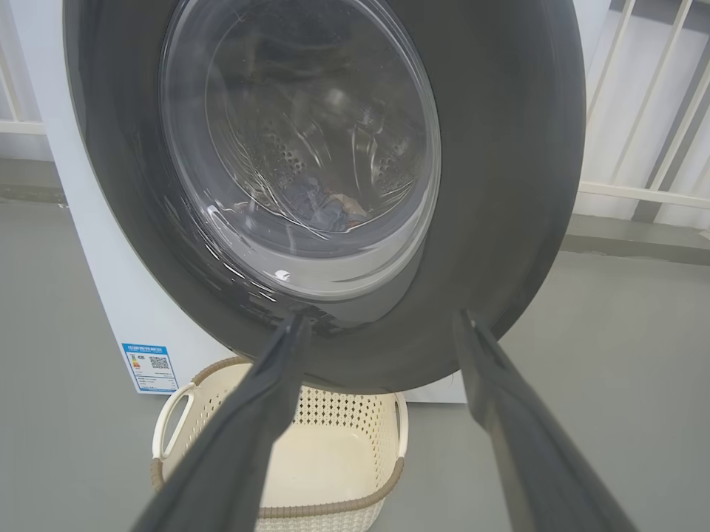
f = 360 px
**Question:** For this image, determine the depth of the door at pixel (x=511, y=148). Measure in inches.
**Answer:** About 8.6 inches

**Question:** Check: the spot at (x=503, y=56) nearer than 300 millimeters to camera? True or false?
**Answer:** True

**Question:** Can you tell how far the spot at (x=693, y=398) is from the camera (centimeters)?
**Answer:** About 66.7 centimeters

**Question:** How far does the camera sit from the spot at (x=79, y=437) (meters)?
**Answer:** About 0.557 meters

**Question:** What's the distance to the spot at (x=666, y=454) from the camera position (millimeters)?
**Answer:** About 562 millimeters

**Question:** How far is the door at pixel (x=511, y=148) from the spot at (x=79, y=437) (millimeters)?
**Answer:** About 689 millimeters

